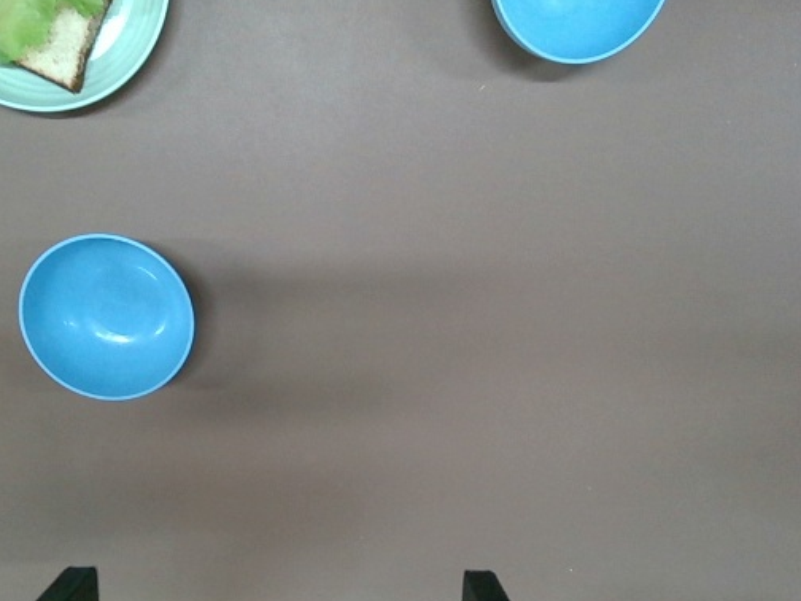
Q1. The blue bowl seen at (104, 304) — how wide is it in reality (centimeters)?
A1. 13.3 cm

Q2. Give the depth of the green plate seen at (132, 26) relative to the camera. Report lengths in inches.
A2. 18.3 in

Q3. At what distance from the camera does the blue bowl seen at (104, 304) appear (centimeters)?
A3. 52.3 cm

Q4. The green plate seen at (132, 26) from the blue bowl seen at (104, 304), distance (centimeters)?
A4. 21.9 cm

